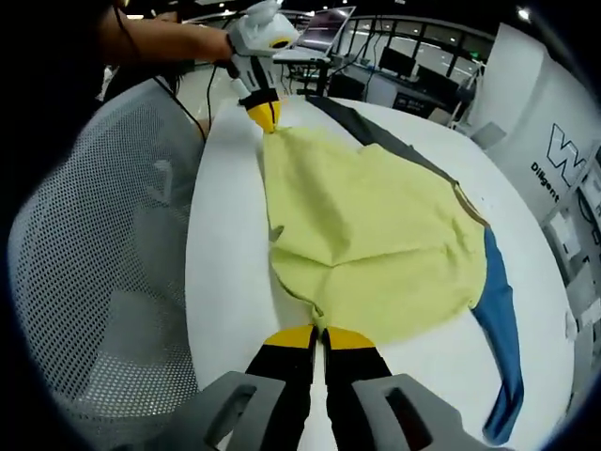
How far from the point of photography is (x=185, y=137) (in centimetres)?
24.8

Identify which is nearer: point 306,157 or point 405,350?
point 405,350

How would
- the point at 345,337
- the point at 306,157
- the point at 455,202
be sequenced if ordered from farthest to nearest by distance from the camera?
the point at 455,202 → the point at 306,157 → the point at 345,337

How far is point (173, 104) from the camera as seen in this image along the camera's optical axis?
195 mm

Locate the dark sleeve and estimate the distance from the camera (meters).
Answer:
(376,132), 0.396 meters

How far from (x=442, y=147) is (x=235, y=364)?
2.281 ft

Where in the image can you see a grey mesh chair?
[94,283]

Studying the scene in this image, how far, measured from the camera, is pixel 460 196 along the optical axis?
30.8 centimetres

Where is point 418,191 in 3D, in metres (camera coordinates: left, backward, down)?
(-0.174, -0.287, -0.072)

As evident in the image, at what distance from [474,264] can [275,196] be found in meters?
0.295

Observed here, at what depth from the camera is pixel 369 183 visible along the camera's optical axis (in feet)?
0.883

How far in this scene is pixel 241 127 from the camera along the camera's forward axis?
0.334m

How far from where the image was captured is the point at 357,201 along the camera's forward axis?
23.6 centimetres

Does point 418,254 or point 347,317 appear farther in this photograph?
point 418,254

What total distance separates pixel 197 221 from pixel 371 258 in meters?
0.195

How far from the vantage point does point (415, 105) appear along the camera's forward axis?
1650 mm

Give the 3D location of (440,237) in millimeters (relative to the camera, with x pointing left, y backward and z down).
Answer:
(-178, -233, 3)

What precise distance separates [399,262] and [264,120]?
0.832 ft

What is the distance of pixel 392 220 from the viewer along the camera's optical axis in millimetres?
233

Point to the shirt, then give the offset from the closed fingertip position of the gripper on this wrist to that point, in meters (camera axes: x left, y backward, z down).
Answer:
[376, 235], offset (-0.059, -0.083, -0.055)

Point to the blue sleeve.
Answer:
[502, 329]
